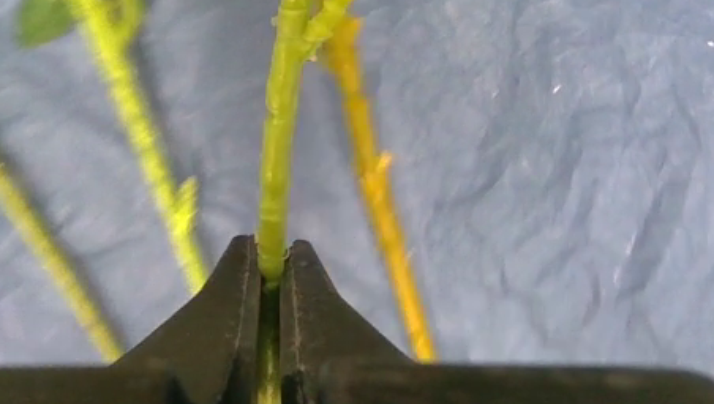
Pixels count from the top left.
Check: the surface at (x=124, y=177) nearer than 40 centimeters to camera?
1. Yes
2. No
1
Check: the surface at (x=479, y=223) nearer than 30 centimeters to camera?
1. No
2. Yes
2
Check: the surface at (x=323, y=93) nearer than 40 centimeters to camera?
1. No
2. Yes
2
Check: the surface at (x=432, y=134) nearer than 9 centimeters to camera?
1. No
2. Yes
1
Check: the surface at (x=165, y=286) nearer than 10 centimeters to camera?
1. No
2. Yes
1
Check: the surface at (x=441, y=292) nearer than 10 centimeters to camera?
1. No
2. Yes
1
